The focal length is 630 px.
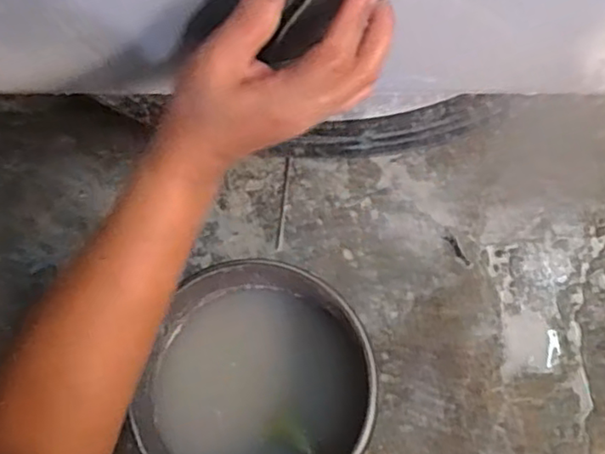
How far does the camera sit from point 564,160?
0.866m

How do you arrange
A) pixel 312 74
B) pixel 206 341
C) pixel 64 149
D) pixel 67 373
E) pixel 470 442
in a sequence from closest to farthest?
pixel 312 74 < pixel 67 373 < pixel 206 341 < pixel 470 442 < pixel 64 149

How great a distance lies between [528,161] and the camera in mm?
871

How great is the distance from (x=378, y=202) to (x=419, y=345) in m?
0.200

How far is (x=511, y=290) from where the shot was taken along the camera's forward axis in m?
0.827

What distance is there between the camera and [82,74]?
51.1 centimetres

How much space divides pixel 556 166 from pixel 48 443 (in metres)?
0.722

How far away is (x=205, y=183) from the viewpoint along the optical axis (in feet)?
1.354

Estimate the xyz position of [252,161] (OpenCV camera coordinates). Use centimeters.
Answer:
(-7.1, -9.3, 90.3)

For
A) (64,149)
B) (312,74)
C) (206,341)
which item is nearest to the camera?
(312,74)

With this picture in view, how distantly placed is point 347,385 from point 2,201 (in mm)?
588

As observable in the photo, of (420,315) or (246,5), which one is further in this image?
(420,315)

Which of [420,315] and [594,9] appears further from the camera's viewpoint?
[420,315]

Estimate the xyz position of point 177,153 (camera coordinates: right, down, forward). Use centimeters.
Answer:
(-7.7, -4.5, 38.6)

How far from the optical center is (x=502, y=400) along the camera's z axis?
0.784m

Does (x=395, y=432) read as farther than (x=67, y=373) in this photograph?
Yes

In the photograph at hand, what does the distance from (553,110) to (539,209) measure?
146 millimetres

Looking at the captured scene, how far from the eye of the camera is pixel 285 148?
85.3cm

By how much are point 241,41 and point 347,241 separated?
1.715 feet

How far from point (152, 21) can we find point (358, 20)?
0.148 meters

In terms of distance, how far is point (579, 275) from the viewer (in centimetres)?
83.3

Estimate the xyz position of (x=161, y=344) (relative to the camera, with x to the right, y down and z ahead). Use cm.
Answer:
(-14.4, 12.0, 64.5)

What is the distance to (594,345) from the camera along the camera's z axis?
0.804 metres
